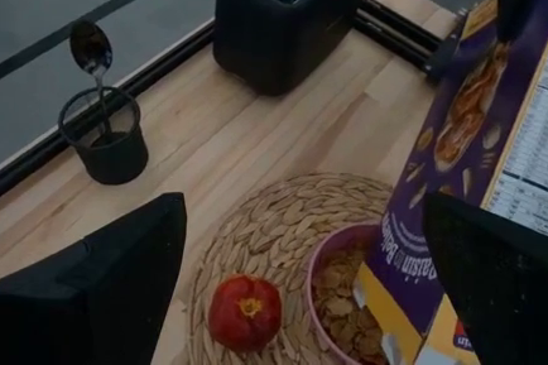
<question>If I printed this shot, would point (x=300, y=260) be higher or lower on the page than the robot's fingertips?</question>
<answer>lower</answer>
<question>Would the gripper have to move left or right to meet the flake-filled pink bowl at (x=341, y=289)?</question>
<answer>right</answer>
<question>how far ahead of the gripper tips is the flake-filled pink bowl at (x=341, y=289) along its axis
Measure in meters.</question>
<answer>0.263</answer>
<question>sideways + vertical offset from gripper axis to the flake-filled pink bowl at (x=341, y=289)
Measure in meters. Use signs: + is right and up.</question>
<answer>[0.062, -0.245]</answer>
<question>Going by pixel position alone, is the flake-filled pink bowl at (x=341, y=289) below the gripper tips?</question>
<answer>yes</answer>
